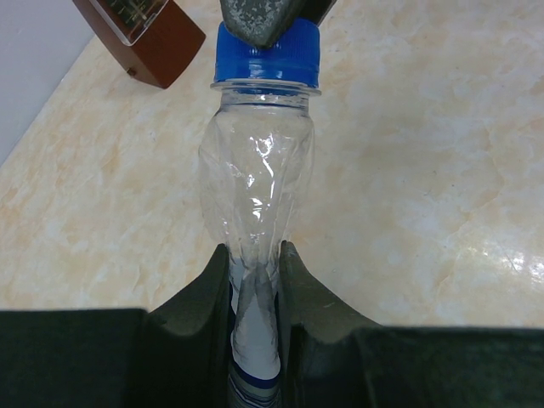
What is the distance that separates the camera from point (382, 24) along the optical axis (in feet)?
1.18

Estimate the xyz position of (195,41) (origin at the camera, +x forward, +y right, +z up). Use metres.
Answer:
(0.466, -0.098, 0.209)

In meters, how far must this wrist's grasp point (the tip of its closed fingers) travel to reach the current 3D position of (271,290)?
0.04

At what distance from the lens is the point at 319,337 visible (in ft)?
0.21

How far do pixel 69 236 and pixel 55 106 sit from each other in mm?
274

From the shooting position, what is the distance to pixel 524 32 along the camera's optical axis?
11.59 inches

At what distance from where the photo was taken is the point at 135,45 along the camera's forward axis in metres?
0.42

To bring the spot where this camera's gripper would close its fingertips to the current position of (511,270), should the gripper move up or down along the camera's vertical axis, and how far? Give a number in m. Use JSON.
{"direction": "down", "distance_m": 0.021}

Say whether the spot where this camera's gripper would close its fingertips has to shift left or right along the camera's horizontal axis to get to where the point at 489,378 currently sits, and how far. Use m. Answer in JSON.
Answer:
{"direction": "right", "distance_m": 0.024}

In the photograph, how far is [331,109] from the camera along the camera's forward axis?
33.9 centimetres

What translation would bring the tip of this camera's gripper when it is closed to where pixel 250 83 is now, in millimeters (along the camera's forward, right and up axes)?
(-51, 0, 51)

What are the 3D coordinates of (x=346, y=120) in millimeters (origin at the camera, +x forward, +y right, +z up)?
(327, 65, 74)

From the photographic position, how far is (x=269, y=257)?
11.1cm

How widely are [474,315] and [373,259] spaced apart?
70 mm

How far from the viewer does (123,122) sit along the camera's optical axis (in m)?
0.47

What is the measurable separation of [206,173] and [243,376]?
6.1 centimetres

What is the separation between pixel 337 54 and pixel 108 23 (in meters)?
0.26

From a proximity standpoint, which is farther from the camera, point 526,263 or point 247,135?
point 526,263

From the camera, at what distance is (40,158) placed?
1.711 feet

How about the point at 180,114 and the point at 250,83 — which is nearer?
the point at 250,83

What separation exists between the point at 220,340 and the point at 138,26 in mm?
429

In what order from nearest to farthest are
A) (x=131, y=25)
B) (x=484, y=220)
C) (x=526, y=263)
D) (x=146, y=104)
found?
(x=526, y=263)
(x=484, y=220)
(x=131, y=25)
(x=146, y=104)

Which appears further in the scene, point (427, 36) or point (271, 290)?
point (427, 36)

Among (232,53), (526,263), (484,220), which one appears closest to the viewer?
(232,53)

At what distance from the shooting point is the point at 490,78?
0.29 m

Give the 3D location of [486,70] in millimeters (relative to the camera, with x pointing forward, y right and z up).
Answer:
(293, 169, 105)
